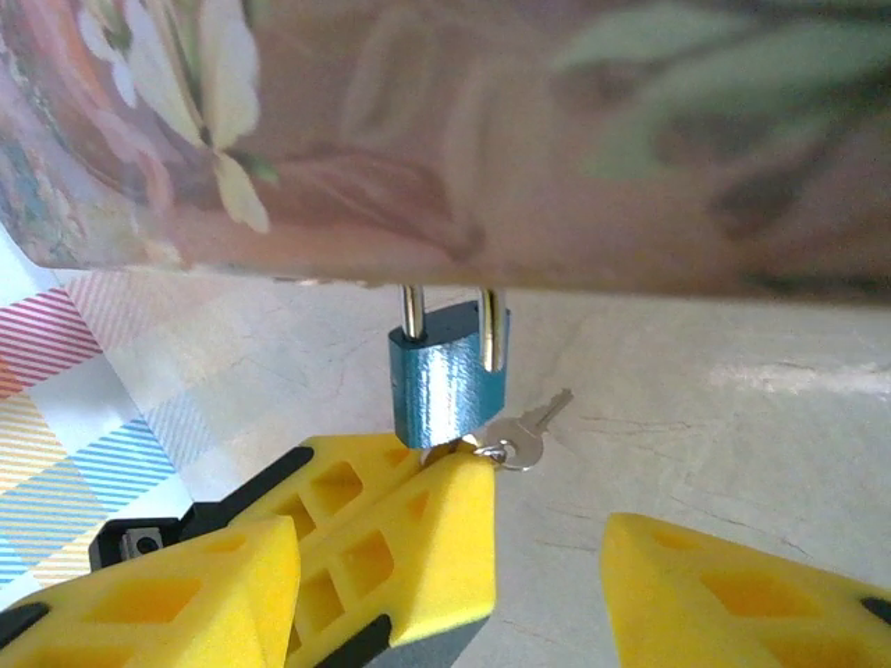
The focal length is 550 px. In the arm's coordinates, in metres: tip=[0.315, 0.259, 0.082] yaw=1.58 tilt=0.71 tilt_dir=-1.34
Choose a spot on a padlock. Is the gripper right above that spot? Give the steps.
Padlock: at (446, 383)
Spot straight below the gripper: (630, 349)
Error right in the image ≈ -0.014 m
Error up in the image ≈ 0.017 m, ignoring height (the point only appears below the landing spot because of the viewpoint)
Image right, in the arm's axes = (cos(yaw), sin(yaw)) = (cos(1.58), sin(1.58)) = (-0.009, 1.000)
Image up, in the arm's axes = (-sin(yaw), cos(yaw)) = (-1.000, -0.009)
Move = error right × image right + error up × image up = -0.014 × (-0.009, 1.000) + 0.017 × (-1.000, -0.009) = (-0.017, -0.014) m
New position = tip + move = (0.315, 0.259) + (-0.017, -0.014) = (0.298, 0.245) m
Length of the move = √((-0.017)² + (-0.014)²) = 0.022 m
Lined up (within 0.02 m)? 0.022 ≥ 0.02, so no
